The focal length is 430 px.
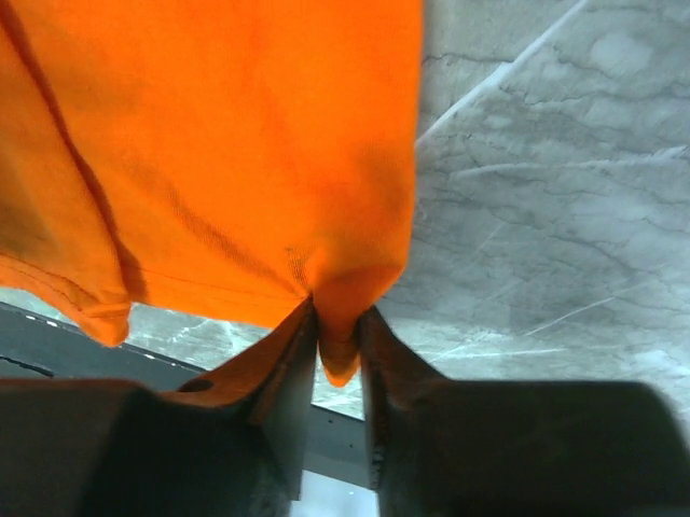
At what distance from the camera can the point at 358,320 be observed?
0.134 meters

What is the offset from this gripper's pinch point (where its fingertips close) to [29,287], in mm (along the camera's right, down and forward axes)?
(-125, -6, 20)

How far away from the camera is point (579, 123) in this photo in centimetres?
8.7

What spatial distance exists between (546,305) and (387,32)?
0.308ft

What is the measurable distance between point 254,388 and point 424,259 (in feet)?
0.226

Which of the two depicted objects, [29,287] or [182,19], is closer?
[182,19]

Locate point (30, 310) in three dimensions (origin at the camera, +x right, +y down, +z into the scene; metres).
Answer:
(-0.165, 0.028, 0.214)

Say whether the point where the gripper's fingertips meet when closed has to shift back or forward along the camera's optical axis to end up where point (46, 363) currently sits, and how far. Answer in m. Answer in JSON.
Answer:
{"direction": "forward", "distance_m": 0.105}

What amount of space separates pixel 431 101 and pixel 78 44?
3.14 inches

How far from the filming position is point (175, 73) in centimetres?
9.4

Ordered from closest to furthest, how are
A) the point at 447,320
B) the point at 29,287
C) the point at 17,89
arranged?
the point at 17,89 → the point at 447,320 → the point at 29,287

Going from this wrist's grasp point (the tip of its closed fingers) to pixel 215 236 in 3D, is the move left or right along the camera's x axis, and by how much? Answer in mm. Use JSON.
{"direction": "left", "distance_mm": 37}

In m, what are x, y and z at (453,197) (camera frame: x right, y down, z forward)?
(0.025, -0.015, 0.107)

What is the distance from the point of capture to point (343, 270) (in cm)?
12.3

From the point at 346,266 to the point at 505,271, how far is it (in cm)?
4.6

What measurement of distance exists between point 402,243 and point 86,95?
0.088 metres

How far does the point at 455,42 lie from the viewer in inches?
3.16

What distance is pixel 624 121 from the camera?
8.4cm

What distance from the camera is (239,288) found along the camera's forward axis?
14.5 centimetres

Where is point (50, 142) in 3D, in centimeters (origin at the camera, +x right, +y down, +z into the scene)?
(-8.2, -3.1, 11.4)

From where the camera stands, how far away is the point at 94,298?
0.512 ft

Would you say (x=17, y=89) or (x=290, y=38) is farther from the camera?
(x=17, y=89)

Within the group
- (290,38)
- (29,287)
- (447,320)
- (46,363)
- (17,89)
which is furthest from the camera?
(46,363)

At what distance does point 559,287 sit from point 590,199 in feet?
0.109

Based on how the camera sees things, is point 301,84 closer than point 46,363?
Yes

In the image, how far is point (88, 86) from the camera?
0.333 feet

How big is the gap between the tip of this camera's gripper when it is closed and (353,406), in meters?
0.092
